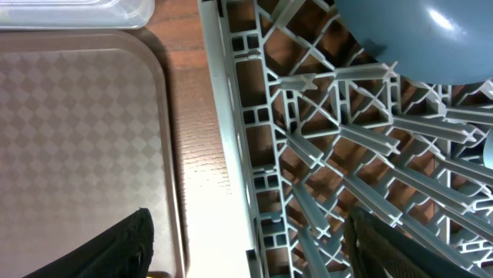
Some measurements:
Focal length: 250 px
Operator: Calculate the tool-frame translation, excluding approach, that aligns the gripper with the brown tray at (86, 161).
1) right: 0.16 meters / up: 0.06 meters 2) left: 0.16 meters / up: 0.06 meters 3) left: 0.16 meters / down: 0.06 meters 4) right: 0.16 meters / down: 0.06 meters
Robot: 3
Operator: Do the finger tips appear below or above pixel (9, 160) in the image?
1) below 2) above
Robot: 1
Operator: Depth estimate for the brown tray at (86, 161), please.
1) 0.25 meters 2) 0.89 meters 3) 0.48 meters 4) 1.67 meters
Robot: 1
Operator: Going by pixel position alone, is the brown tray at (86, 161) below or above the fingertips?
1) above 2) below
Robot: 1
